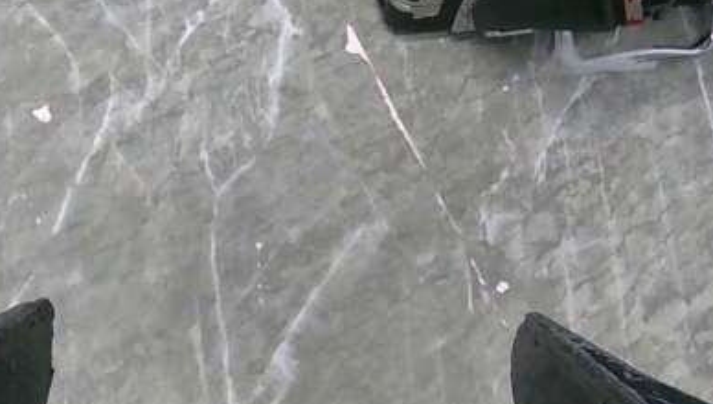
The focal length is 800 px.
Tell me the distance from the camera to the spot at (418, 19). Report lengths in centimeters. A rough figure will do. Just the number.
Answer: 45
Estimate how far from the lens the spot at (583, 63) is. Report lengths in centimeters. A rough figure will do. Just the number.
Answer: 47
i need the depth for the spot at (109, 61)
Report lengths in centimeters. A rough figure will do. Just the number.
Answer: 43
